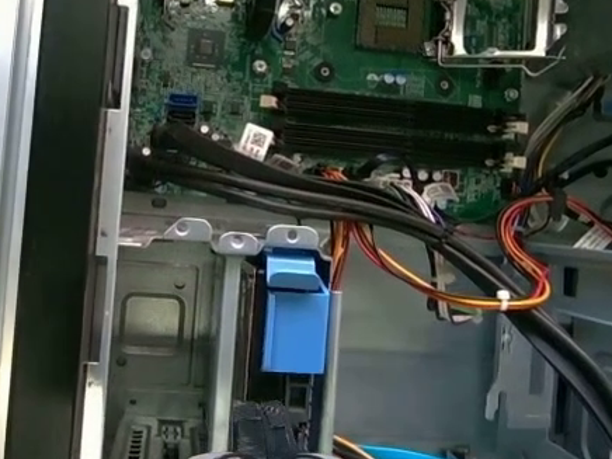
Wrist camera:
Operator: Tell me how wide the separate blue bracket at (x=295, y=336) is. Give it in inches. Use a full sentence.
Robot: The separate blue bracket at (x=295, y=336) is approximately 0.8in in width.
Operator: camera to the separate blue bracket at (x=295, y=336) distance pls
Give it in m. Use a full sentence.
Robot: Seen from the camera, the separate blue bracket at (x=295, y=336) lies at a depth of 0.183m.
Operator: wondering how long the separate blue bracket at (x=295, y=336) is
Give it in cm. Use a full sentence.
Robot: Measured along its longest side, the separate blue bracket at (x=295, y=336) is about 4.0cm.
